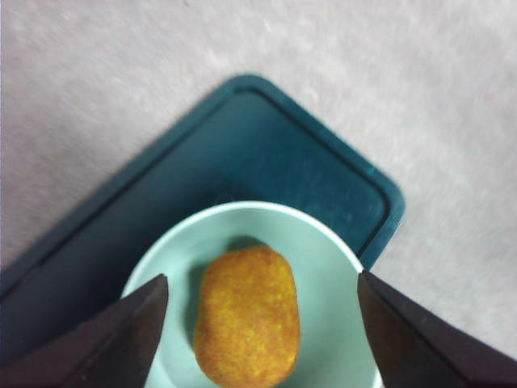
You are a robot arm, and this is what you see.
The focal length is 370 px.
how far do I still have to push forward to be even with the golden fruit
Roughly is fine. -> 46 millimeters
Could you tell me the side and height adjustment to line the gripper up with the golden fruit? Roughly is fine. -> 9 millimeters to the left and 51 millimeters down
